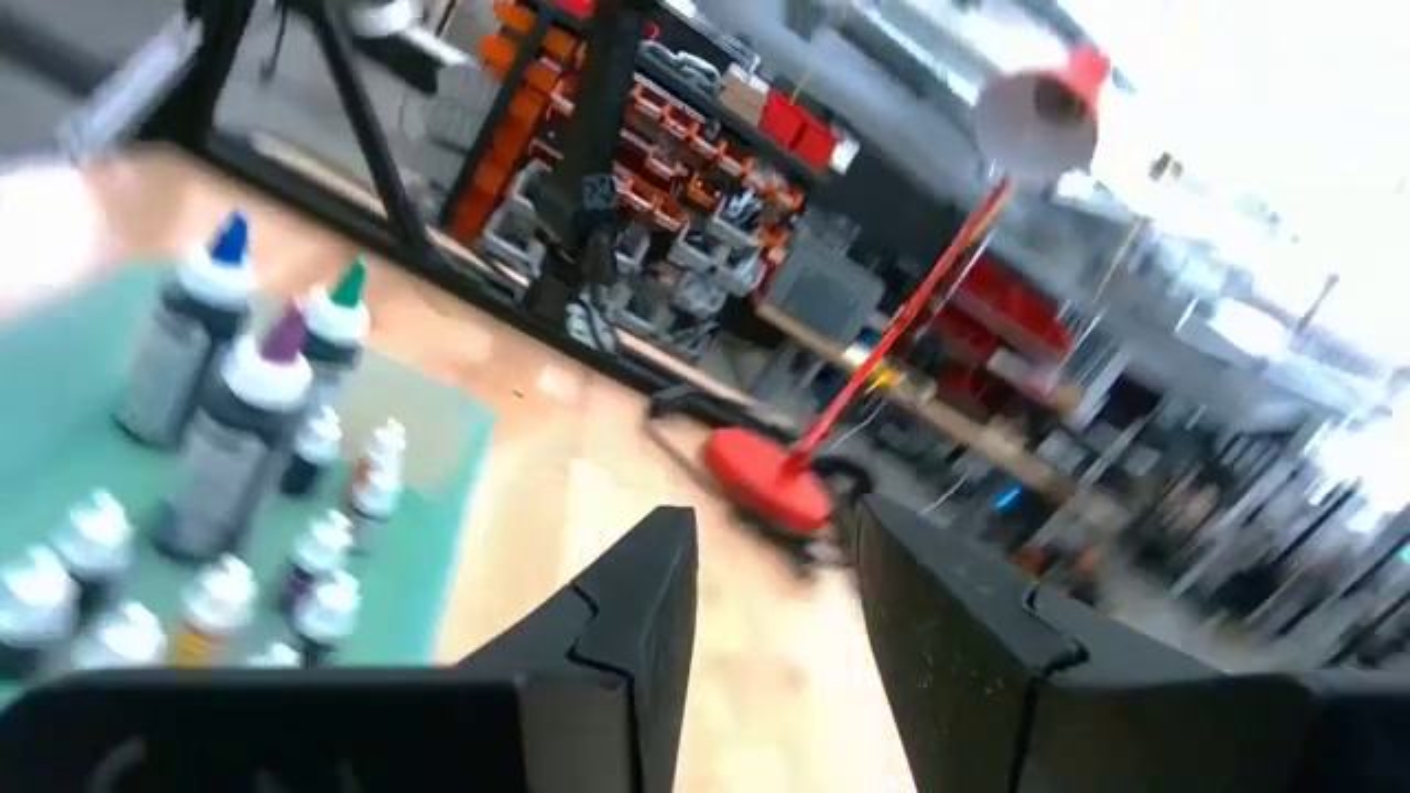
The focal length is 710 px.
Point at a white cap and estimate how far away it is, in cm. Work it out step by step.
Location: (217, 602)
Edges: (219, 560), (219, 633)
Apparent size = 633 - 560 = 73 px
Physical size ~ 2.5 cm
Depth = focal length * physical size / apparent size = 710 * 2.5 / 73 = 24.3 cm
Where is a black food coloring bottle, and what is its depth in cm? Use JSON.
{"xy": [203, 309], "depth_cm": 31.7}
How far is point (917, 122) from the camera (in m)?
3.953
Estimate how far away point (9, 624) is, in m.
0.209
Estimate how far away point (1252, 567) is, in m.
4.401
